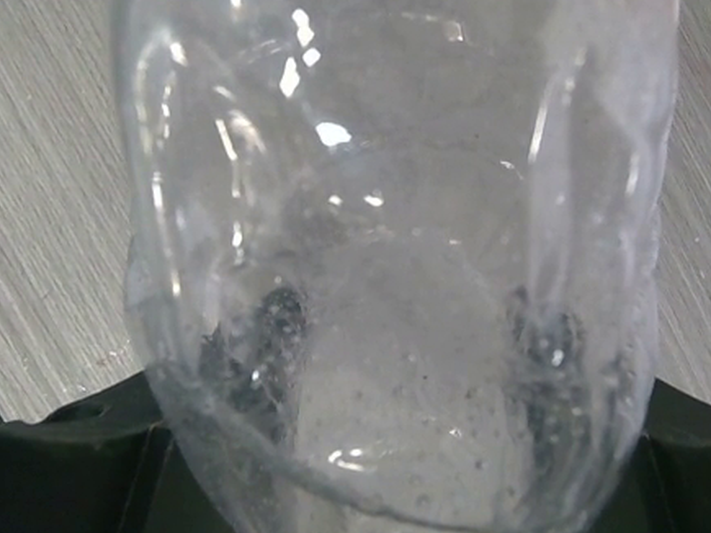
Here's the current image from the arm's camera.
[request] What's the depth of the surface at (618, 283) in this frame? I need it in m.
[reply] About 0.366 m
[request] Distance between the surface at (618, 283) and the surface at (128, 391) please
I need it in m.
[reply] About 0.333 m
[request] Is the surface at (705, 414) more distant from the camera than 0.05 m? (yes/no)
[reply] Yes
